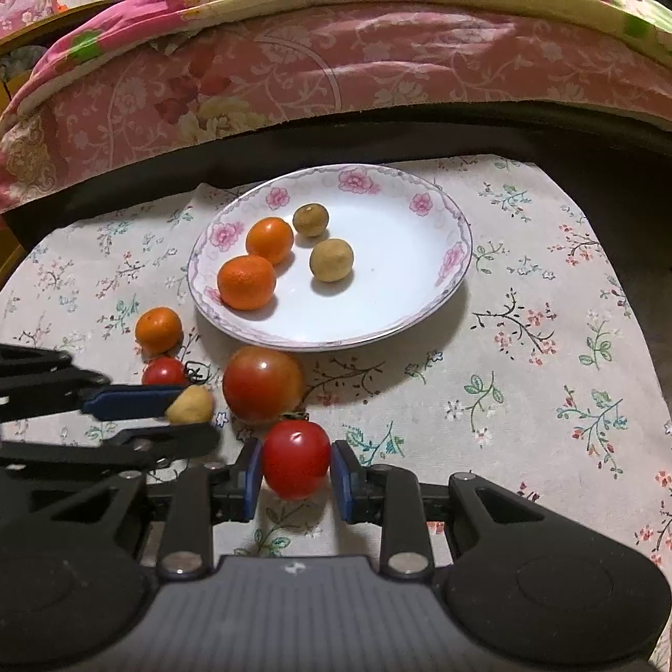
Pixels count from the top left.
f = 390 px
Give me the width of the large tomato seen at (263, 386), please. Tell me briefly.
Best guess: 0.041 m.

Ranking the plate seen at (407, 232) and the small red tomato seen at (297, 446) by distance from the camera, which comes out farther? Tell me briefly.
The plate is the more distant one.

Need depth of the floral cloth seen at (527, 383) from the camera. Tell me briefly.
Maybe 0.188 m.

